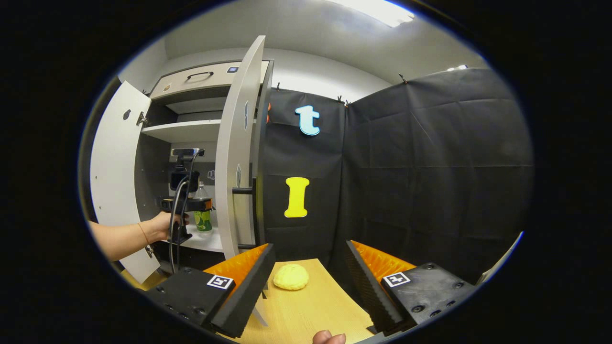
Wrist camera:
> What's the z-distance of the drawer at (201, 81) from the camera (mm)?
345 mm
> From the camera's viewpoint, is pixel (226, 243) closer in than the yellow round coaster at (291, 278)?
yes
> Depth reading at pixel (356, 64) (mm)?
2071 mm
